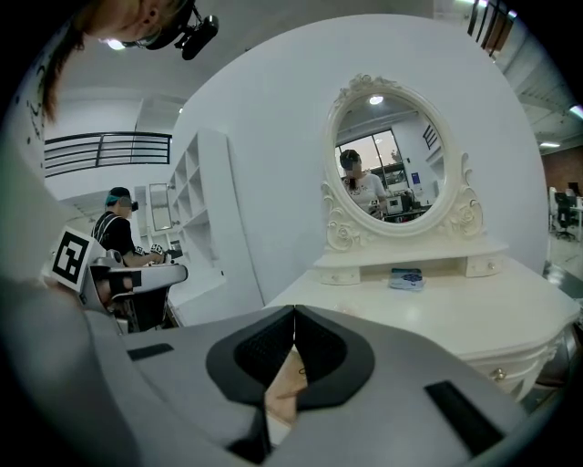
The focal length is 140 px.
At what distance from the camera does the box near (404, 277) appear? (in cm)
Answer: 40.3 cm.
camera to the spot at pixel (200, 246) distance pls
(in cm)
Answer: 134.0 cm.
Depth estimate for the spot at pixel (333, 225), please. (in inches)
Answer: 23.4 in.
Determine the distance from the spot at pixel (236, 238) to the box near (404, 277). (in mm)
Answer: 999 mm.
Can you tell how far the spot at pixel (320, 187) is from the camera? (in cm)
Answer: 63.3 cm.
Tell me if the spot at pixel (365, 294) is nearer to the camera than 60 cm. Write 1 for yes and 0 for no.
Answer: 1
